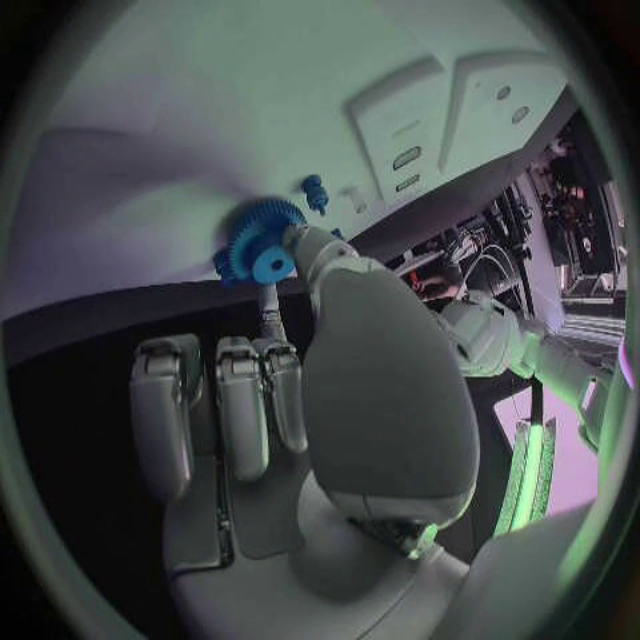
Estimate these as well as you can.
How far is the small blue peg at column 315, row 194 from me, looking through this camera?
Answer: 10.6cm
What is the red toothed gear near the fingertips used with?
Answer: The toothed gear near the fingertips is blue, not red, and the photo doesn't show what it's used with.
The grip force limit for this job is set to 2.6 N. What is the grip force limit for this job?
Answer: 2.6 N
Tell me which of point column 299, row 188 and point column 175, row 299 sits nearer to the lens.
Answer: Point column 299, row 188
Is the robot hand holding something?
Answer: Yes, it is.
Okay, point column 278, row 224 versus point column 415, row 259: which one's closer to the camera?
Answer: Point column 278, row 224
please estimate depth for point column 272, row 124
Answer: 6.2cm
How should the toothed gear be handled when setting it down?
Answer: Keep a steady, gentle grip on it and lower it slowly so its teeth don't knock against anything.
